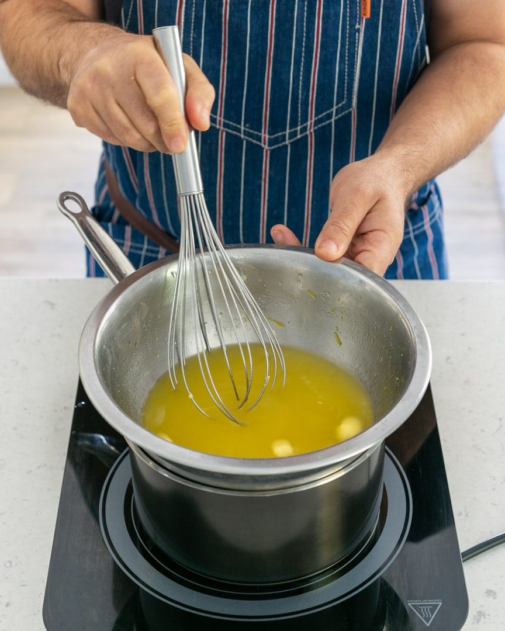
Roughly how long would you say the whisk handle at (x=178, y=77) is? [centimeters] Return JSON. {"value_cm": 12.0}
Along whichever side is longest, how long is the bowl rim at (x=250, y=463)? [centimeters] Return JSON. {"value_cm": 21.6}
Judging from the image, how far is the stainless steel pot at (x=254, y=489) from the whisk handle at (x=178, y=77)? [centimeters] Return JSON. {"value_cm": 29.7}
